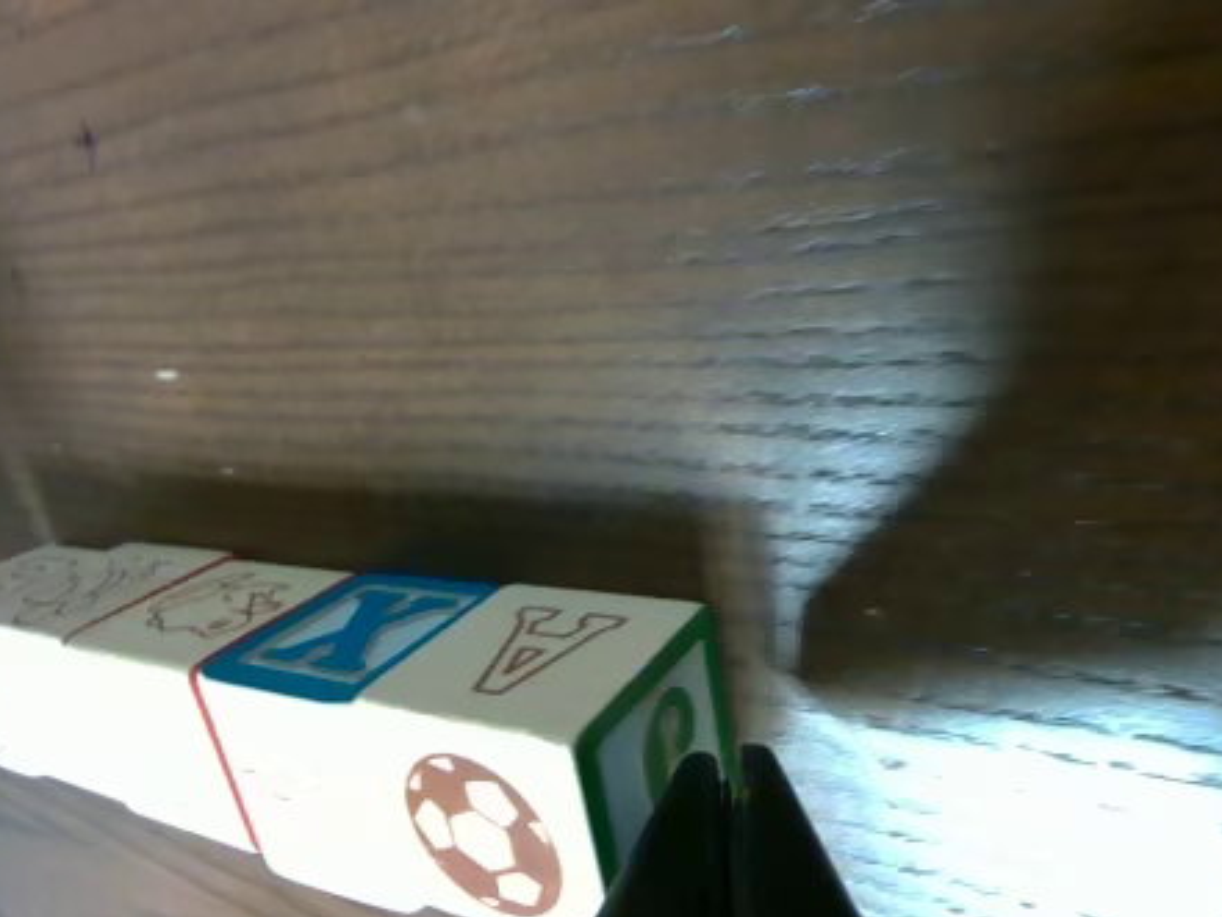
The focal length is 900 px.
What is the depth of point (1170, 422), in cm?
7.8
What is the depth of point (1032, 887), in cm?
10.2
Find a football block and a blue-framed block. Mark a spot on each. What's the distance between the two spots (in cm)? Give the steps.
Football block: pixel (408, 732), depth ~ 9.5 cm
Blue-framed block: pixel (347, 635), depth ~ 11.5 cm
Gap across the image ~ 1.6 cm
Depth gap = 11.5 - 9.5 = 2.0 cm
Straight-line distance = sqrt(gap across the image**2 + depth gap**2) = sqrt(1.6**2 + 2.0**2) = 2.6 cm
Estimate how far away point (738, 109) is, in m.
0.086
